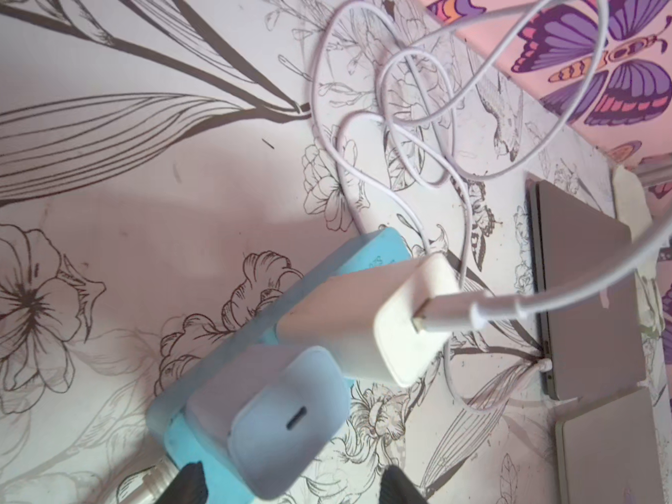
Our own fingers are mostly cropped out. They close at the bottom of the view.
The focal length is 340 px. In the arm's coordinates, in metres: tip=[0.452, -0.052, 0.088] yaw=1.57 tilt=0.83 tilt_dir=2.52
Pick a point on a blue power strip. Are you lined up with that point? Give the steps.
Blue power strip: pixel (378, 248)
Spot straight below the gripper: (290, 482)
Offset right in the image ≈ 0.080 m
Offset up in the image ≈ 0.088 m
Image right, in the arm's axes = (cos(yaw), sin(yaw)) = (cos(1.57), sin(1.57)) = (0.001, 1.000)
Image up, in the arm's axes = (-sin(yaw), cos(yaw)) = (-1.000, 0.001)
Move = offset right × image right + offset up × image up = 0.080 × (0.001, 1.000) + 0.088 × (-1.000, 0.001) = (-0.088, 0.080) m
Goal = tip + move = (0.452, -0.052) + (-0.088, 0.080) = (0.364, 0.028) m
Distance to move = √((-0.088)² + 0.080²) = 0.119 m
Lined up (within 0.02 m)? 0.119 ≥ 0.02, so no
